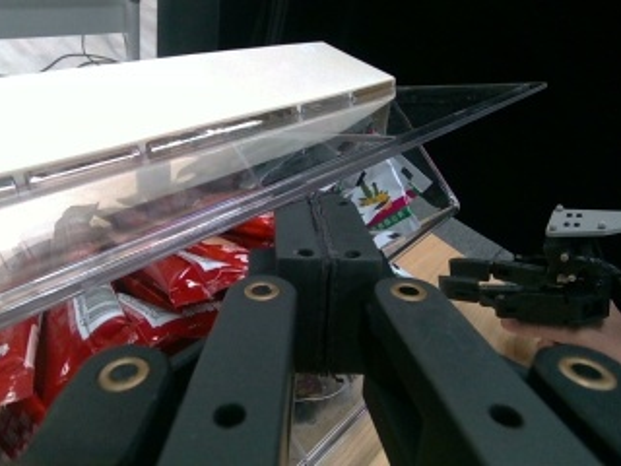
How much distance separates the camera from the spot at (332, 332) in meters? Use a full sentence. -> The estimated depth of the spot at (332, 332) from the camera is 0.090 m.
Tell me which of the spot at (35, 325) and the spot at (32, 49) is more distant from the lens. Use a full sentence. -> Of the spot at (35, 325) and the spot at (32, 49), the one sitting further away is the spot at (32, 49).
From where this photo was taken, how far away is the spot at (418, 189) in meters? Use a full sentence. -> Relative to the camera, the spot at (418, 189) sits at a depth of 0.267 m.
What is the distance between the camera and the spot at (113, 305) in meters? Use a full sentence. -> The spot at (113, 305) sits 0.102 m from the camera.
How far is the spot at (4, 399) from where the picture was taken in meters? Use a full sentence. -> The camera sees the spot at (4, 399) at a depth of 0.085 m.
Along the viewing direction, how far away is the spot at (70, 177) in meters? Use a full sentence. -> The distance from the camera to the spot at (70, 177) is 0.141 m.
